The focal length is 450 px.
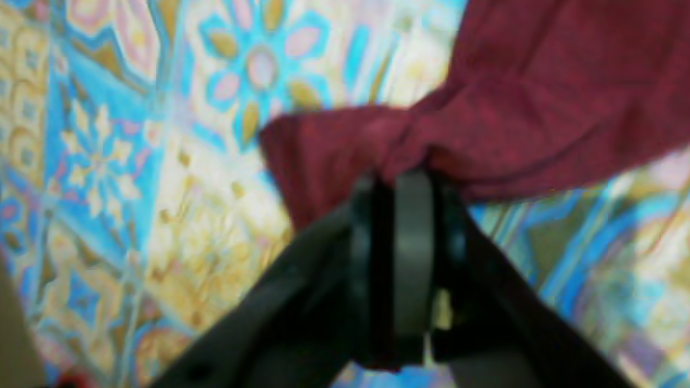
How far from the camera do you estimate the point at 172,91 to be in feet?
0.709

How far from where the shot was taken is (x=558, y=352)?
0.061 m

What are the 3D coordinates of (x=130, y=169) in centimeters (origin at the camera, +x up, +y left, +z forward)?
(1.1, 10.5, 24.1)

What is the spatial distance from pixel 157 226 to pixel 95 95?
72 millimetres

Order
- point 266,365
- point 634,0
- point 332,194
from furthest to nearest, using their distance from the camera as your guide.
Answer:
1. point 332,194
2. point 634,0
3. point 266,365

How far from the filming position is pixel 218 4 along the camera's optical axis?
19.4cm

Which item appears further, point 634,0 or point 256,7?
point 256,7

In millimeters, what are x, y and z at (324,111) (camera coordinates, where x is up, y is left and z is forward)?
(30, 7, 171)

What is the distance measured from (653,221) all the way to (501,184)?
0.140 feet

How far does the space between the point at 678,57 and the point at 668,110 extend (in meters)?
0.013

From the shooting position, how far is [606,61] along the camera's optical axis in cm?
11.7

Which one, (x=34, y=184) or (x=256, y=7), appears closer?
(x=256, y=7)

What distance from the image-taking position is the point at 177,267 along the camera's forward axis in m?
0.232

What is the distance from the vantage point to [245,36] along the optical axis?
18.8 centimetres

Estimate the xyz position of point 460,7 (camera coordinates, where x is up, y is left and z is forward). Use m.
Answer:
(0.057, -0.036, 0.139)

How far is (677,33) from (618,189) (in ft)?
0.137

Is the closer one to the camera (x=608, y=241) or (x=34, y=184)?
(x=608, y=241)

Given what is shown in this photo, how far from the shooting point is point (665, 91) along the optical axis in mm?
109

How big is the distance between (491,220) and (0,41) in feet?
0.956

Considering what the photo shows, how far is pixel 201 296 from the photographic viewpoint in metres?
0.226

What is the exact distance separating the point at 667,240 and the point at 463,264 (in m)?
0.073

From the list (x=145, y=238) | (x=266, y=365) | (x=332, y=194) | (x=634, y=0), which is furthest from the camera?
(x=145, y=238)

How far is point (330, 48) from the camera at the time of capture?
0.549ft
